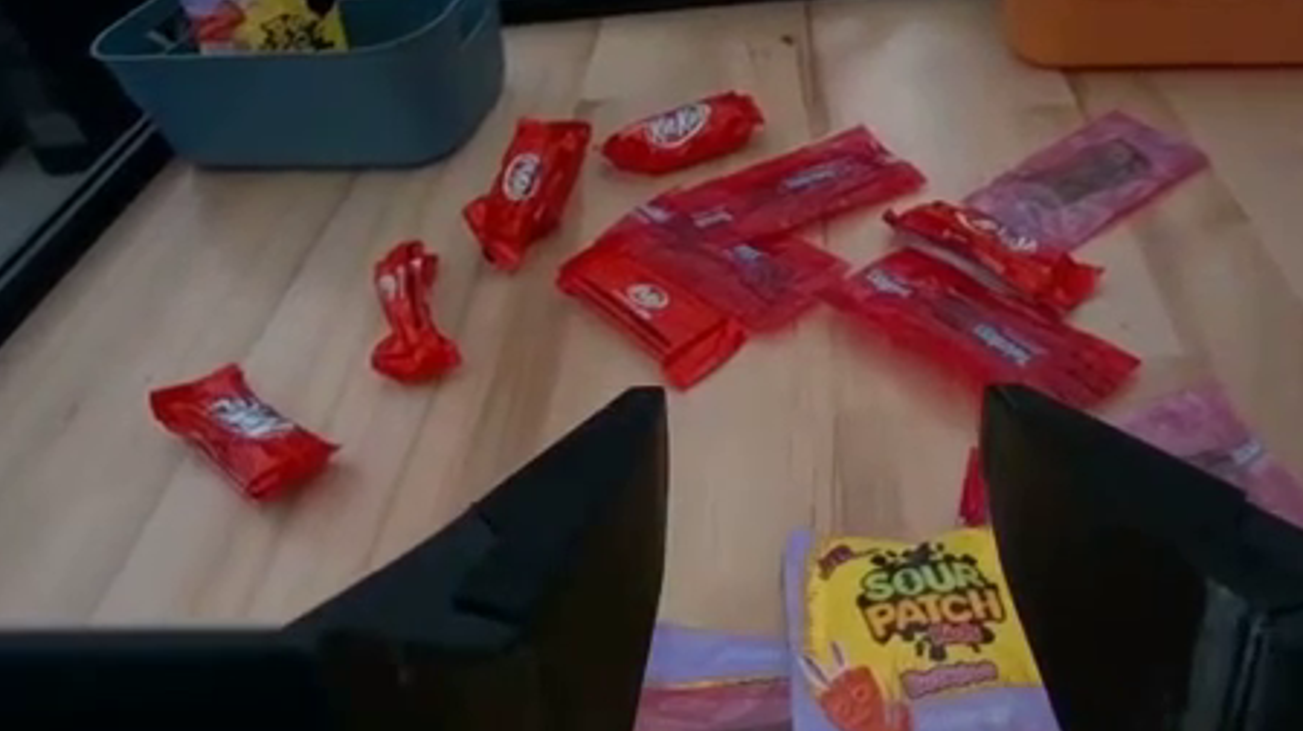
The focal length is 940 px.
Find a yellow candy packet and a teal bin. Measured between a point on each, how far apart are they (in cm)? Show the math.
Yellow candy packet: pixel (918, 691), depth ≈ 24.1 cm
Teal bin: pixel (384, 102), depth ≈ 48.3 cm
Gap in the image plane ≈ 29.8 cm
Depth gap = 48.3 − 24.1 = 24.2 cm
Distance = √(gap in the image plane² + depth gap²) = √(29.8² + 24.2²) = 38.4 cm
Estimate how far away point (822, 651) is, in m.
0.257
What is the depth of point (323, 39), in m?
0.538
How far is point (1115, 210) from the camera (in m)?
0.417
